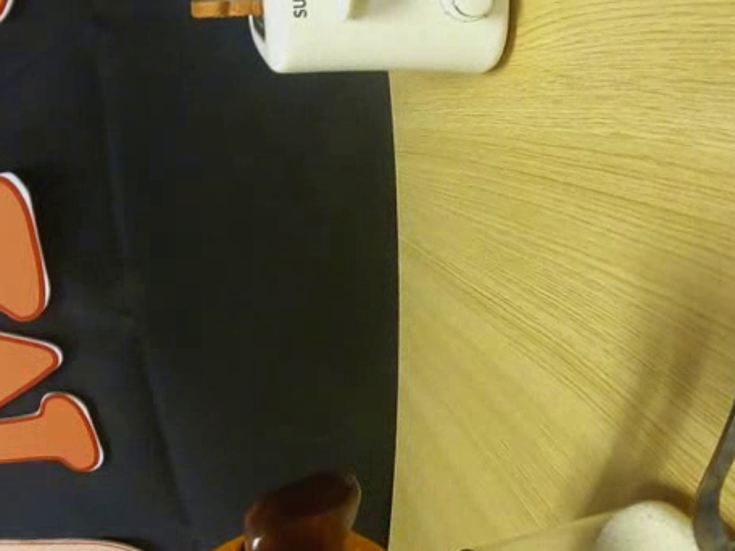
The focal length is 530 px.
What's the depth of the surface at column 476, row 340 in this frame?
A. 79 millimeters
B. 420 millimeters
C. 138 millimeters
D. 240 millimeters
B
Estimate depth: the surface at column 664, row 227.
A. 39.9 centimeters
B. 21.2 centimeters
B
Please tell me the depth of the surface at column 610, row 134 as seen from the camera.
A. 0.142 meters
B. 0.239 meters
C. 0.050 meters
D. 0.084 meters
B
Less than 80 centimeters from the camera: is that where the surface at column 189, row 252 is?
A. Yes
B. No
A
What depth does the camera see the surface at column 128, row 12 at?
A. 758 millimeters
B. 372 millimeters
B
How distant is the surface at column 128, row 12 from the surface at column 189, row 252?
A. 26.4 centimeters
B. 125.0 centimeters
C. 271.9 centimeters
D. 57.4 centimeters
A
